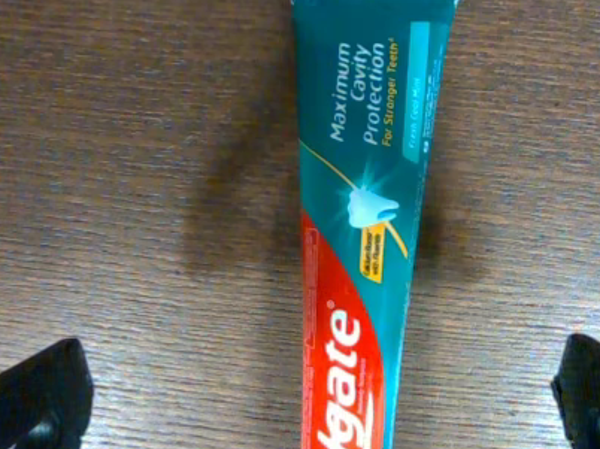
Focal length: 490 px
| TCP delta to the toothpaste located at x=375, y=11 | Right by 1 centimetre; up by 6 centimetres; forward by 3 centimetres. |
